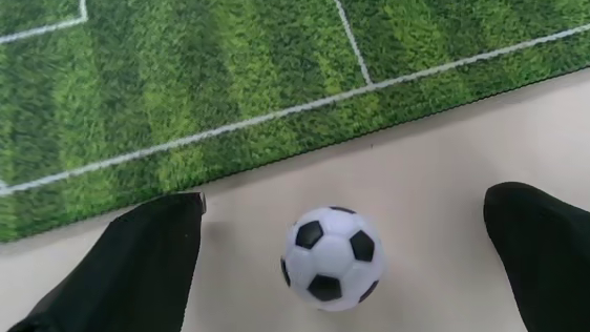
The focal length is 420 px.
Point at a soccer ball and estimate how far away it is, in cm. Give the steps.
Location: (332, 265)
Endpoints: (288, 231), (377, 284)
Apparent size = sqrt((377 - 288)^2 + (284 - 231)^2) = 104 px
Actual size ≈ 2.3 cm
Depth = focal length * actual size / apparent size = 420 * 2.3 / 104 = 9.3 cm
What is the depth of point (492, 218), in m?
0.09
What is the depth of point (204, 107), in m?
0.12
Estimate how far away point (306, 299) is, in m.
0.09
